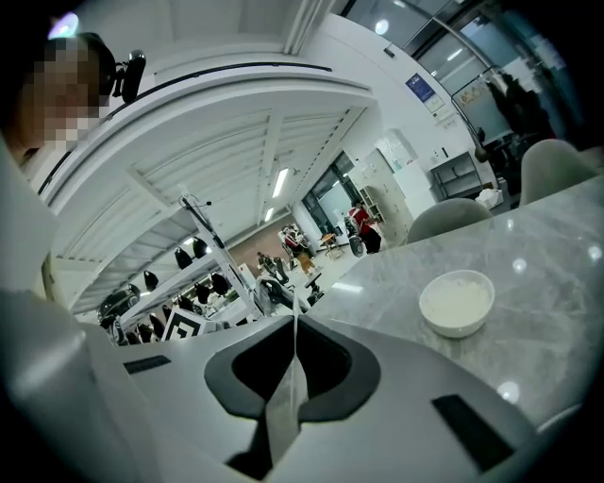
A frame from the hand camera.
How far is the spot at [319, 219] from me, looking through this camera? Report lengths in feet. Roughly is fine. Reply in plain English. About 16 feet.
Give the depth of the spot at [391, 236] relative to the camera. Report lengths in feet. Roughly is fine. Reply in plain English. The depth is 9 feet.
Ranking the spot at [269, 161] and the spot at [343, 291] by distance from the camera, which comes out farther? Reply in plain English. The spot at [269, 161] is the more distant one.
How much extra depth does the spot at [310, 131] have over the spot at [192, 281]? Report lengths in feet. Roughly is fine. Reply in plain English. About 4 feet further away.
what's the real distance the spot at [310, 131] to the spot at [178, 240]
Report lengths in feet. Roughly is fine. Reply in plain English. 10 feet or so.
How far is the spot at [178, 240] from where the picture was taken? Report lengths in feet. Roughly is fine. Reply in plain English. Somewhere near 4 feet.
